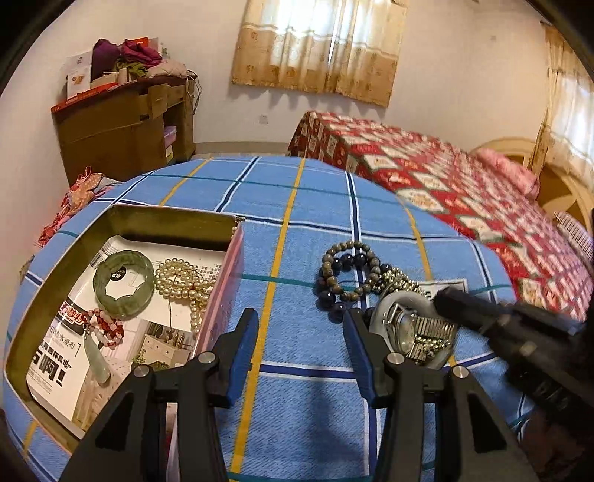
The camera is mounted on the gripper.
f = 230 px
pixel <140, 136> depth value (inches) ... 30.1
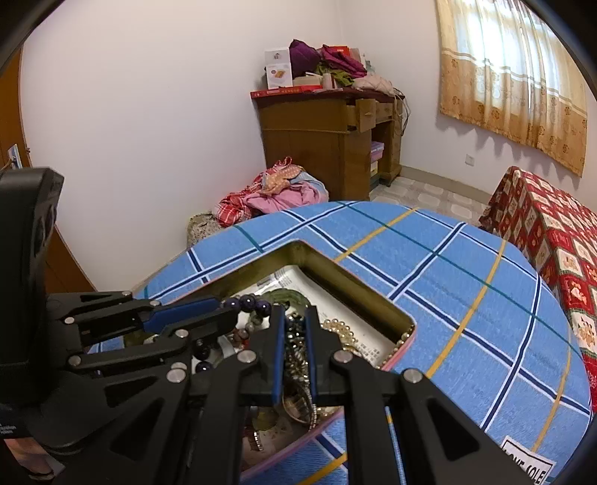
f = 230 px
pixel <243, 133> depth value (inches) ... 46.8
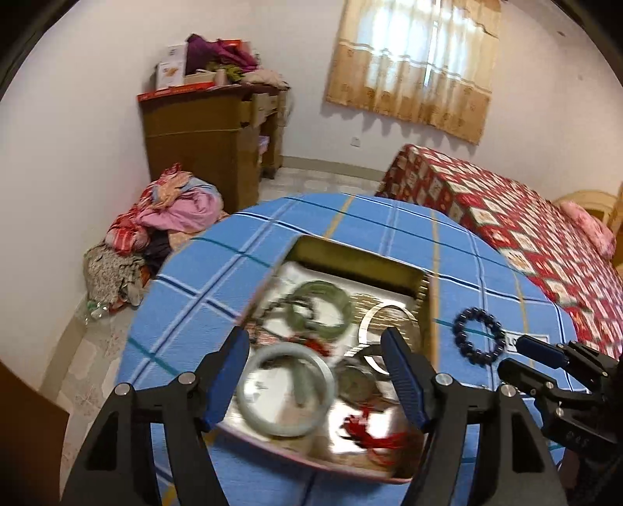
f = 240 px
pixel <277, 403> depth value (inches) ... 6.3
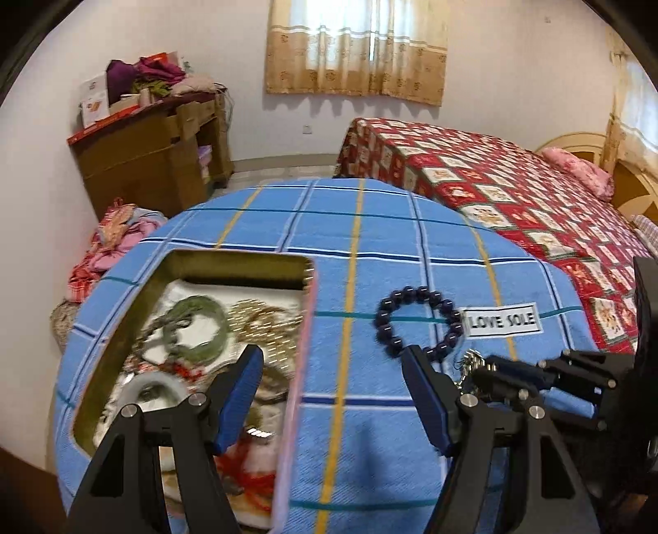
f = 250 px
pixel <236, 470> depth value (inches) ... 4.7
